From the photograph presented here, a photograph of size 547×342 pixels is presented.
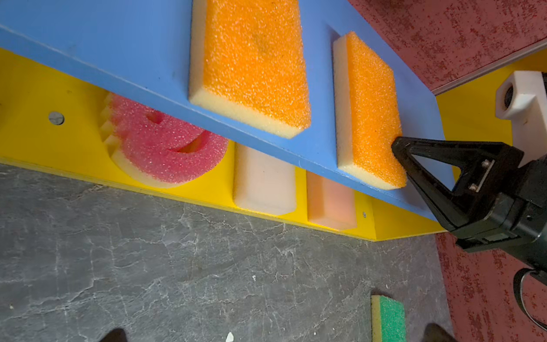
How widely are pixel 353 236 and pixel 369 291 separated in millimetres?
84

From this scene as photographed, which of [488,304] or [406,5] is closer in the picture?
[406,5]

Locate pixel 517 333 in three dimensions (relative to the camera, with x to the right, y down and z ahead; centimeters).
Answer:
(51.8, 32.3, 61.7)

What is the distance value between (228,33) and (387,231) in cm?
43.1

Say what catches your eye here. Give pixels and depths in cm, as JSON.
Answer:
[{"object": "off-white sponge", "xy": [263, 186], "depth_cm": 31.0}, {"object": "peach sponge", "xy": [329, 203], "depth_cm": 37.9}, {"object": "round red-pink sponge", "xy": [163, 146], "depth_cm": 23.4}]

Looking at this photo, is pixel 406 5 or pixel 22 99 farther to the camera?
pixel 406 5

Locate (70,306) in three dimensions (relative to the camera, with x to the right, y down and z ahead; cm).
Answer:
(-14.3, 8.9, 20.7)

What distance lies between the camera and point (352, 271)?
1.467 ft

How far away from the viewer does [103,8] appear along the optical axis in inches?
5.04

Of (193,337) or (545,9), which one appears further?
(545,9)

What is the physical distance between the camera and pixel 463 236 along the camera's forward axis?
0.765ft

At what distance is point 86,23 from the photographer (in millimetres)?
121

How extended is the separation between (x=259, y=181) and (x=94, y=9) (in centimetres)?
20.6

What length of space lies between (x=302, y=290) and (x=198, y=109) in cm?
28.4

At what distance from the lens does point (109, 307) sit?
8.75 inches

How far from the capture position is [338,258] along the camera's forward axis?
0.43 meters

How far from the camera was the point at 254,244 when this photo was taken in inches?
13.07

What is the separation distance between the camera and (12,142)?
199 mm
